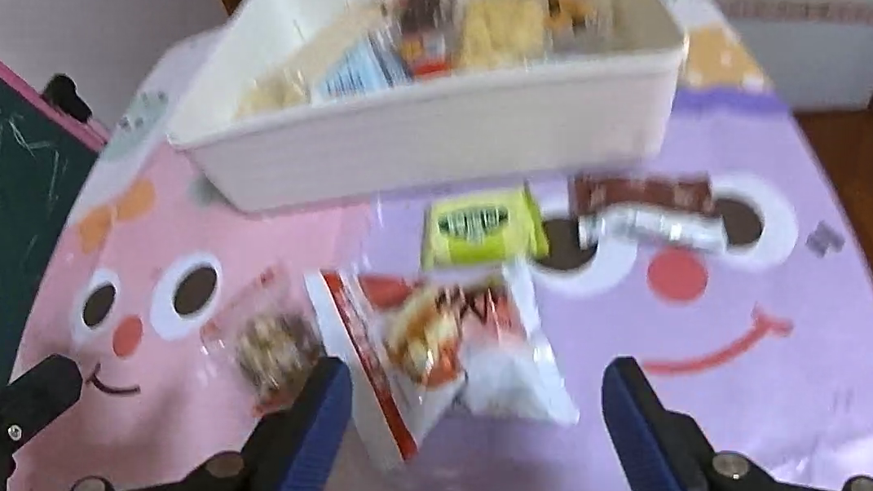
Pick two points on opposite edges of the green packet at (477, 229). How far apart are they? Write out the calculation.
True span ≈ 6.5 cm
Edges: (423, 238), (542, 220)
Span in the image = √((542 − 423)² + (238 − 220)²) = 120 px
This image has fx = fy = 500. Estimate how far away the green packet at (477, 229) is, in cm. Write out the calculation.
Depth = focal length × true span ÷ span in the image = 500 × 6.5 ÷ 120 = 27.1 cm
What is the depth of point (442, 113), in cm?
25.2
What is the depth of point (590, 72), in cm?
22.4
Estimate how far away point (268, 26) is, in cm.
39.5
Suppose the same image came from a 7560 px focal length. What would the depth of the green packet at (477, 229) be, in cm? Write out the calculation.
Depth = focal length × true span ÷ span in the image = 7560 × 6.5 ÷ 120 = 409.5 cm
